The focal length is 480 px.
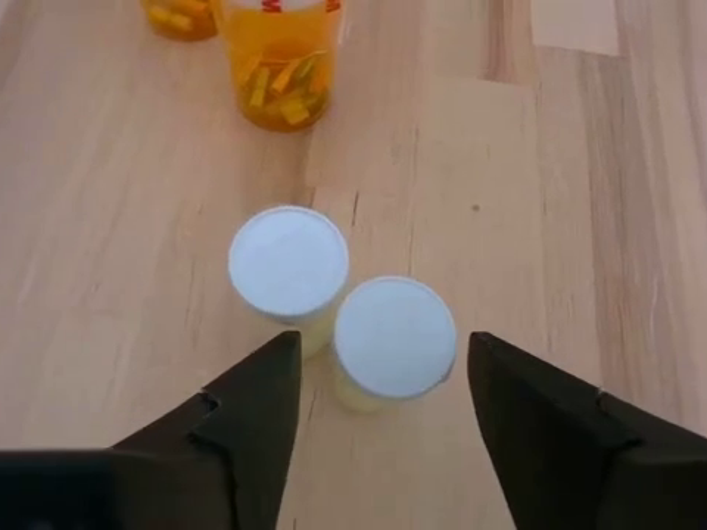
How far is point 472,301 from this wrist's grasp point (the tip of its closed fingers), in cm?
7.0

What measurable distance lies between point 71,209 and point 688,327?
228mm

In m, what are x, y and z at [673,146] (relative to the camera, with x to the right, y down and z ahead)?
(0.137, -0.051, 0.205)

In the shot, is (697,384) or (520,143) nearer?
(697,384)

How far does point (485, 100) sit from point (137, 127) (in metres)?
0.144

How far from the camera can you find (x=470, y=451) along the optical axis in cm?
15.1

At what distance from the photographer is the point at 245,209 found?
17.6cm

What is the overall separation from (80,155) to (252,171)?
0.065m

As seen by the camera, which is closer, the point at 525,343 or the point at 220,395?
the point at 220,395

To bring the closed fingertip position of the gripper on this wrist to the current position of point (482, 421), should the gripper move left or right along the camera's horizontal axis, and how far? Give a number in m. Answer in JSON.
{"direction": "right", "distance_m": 0.018}

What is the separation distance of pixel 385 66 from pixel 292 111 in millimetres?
52

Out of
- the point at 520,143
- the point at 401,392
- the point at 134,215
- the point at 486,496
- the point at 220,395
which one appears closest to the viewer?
the point at 220,395

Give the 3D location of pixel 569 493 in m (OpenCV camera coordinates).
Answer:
(0.031, 0.033, 0.068)

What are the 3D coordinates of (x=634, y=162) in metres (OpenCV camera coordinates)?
(0.117, -0.043, 0.200)

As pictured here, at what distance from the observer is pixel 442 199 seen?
18.5 cm

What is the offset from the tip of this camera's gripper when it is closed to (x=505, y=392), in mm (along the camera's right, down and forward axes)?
(19, 4, -23)

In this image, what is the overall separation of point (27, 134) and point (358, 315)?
0.161 metres

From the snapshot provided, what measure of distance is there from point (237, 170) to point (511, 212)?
107 millimetres

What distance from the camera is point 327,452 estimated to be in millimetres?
147

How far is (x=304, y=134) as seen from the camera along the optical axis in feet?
0.626

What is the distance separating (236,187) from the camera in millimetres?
179

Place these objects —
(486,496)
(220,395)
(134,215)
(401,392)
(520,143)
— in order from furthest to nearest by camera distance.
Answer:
(520,143)
(134,215)
(486,496)
(401,392)
(220,395)

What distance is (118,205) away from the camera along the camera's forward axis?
172 millimetres

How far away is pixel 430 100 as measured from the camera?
203mm

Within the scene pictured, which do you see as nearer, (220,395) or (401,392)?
(220,395)

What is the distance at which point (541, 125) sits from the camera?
20.3cm

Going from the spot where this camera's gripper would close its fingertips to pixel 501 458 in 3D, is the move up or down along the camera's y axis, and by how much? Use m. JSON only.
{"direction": "down", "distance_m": 0.017}
